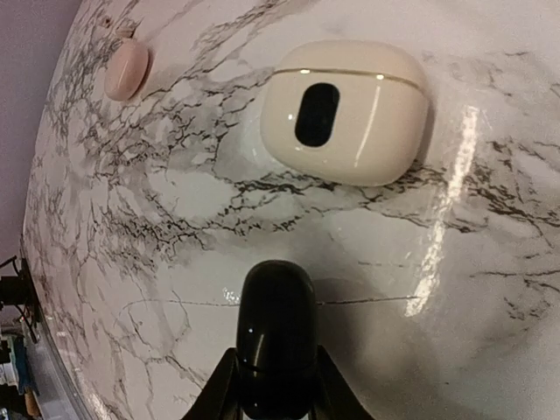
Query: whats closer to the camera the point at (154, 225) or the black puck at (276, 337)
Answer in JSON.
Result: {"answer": "black puck at (276, 337)"}
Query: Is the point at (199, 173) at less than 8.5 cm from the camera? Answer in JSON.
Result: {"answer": false}
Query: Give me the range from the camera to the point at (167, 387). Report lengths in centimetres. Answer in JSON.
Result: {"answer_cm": 15.3}
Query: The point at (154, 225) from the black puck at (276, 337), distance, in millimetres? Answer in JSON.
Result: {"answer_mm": 121}
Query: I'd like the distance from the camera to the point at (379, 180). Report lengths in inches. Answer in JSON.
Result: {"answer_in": 3.1}
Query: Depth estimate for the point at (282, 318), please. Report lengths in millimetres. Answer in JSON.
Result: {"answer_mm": 72}
